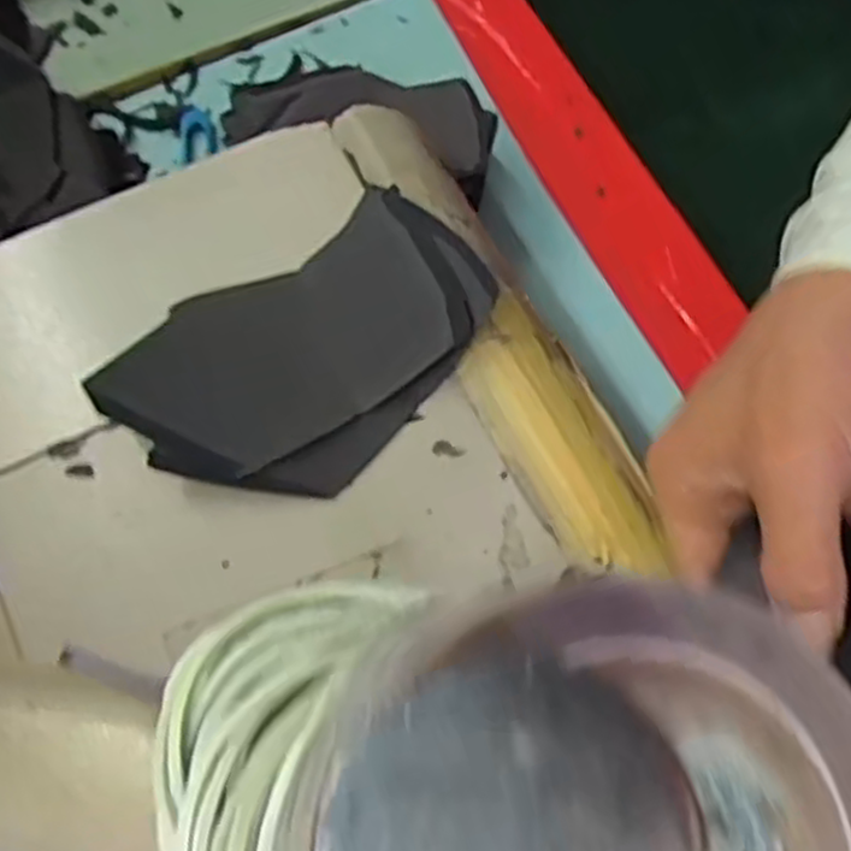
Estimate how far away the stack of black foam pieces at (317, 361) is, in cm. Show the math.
Endpoints: (162, 471), (454, 232)
Physical span ≈ 13.5 cm
Span in the image = sqrt((454 - 162)^2 + (471 - 232)^2) = 377 px
Focal length ≈ 890 px
Depth = focal length * physical span / span in the image = 890 * 13.5 / 377 = 31.9 cm
